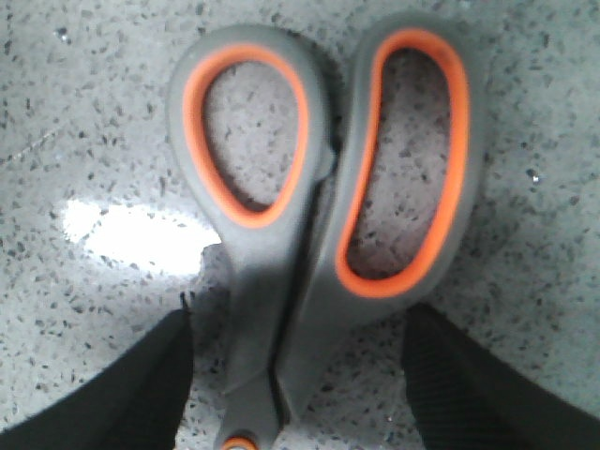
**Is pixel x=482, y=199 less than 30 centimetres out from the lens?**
Yes

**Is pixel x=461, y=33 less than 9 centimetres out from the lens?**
No

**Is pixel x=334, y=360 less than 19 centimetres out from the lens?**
Yes

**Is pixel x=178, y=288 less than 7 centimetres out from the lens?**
No

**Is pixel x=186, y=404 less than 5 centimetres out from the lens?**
No

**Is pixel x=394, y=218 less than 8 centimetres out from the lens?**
No

